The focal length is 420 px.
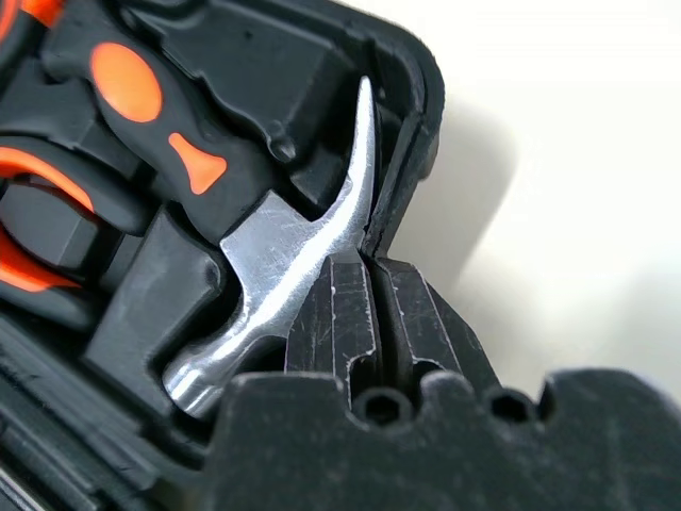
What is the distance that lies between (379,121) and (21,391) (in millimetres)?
142

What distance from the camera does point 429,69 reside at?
12.0 centimetres

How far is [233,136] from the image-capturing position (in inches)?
5.16

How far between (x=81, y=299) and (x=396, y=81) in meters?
0.126

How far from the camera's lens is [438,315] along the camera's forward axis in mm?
75

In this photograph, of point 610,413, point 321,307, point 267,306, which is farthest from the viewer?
point 267,306

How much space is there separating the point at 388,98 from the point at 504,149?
0.147 feet

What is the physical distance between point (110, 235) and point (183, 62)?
0.215 feet

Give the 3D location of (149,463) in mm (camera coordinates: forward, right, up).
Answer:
(122, -55, -61)

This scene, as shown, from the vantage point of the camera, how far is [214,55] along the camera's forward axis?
5.48 inches

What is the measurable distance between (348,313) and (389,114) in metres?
0.084

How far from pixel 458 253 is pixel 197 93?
100 mm

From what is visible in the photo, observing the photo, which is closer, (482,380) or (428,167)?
(482,380)

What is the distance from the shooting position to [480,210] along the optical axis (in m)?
0.139

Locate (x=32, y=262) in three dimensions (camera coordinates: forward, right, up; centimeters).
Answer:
(14.9, -10.9, -0.3)

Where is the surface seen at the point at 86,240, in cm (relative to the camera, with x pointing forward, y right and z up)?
(14.7, -8.8, 0.5)

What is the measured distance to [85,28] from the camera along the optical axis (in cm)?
14.7

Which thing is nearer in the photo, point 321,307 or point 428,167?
point 321,307

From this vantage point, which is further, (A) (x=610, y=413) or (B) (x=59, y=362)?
(B) (x=59, y=362)

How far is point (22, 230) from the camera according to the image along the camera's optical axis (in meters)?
0.152

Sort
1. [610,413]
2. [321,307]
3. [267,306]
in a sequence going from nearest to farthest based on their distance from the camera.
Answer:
1. [610,413]
2. [321,307]
3. [267,306]

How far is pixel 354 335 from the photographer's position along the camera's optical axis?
0.069 metres

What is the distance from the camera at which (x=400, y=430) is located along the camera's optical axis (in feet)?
0.184
